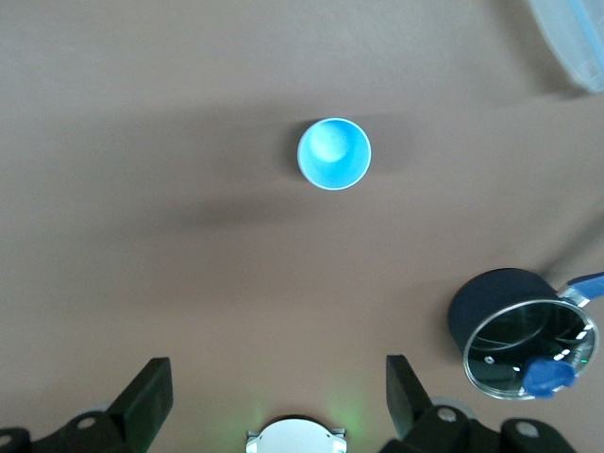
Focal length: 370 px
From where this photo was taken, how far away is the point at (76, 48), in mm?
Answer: 423
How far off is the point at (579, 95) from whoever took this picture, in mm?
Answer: 429
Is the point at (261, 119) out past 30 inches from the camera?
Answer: Nope
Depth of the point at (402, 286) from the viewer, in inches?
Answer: 21.5
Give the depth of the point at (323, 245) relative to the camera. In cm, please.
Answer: 52.1
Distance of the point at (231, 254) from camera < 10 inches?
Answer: Nope
